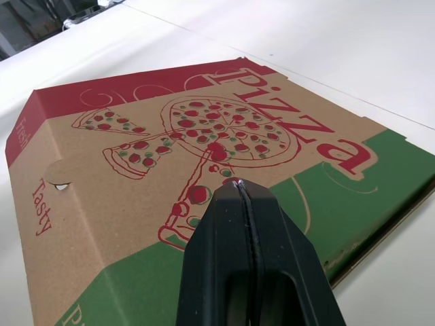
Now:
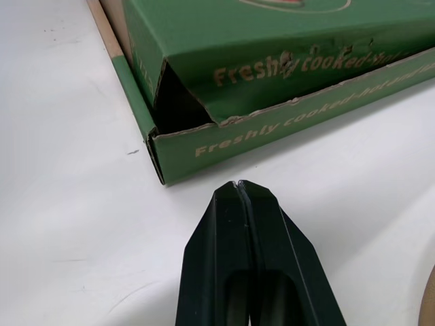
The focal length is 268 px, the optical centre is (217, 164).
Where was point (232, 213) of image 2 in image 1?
on the gripper
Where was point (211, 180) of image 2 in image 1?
out of view
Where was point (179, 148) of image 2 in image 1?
out of view
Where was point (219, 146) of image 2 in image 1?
out of view
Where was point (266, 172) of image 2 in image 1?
out of view
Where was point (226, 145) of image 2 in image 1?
out of view
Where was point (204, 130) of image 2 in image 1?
out of view
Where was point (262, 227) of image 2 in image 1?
on the gripper
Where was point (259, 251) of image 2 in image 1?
on the gripper
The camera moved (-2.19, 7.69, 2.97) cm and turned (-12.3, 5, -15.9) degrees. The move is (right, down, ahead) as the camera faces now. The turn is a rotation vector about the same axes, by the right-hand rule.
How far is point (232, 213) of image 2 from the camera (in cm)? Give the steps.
Match in image 1: it moves with the camera, so can't triangulate
Estimated depth: about 6.9 cm
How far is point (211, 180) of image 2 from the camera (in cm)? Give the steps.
Match in image 1: out of view, so can't triangulate
Estimated depth: about 12.4 cm
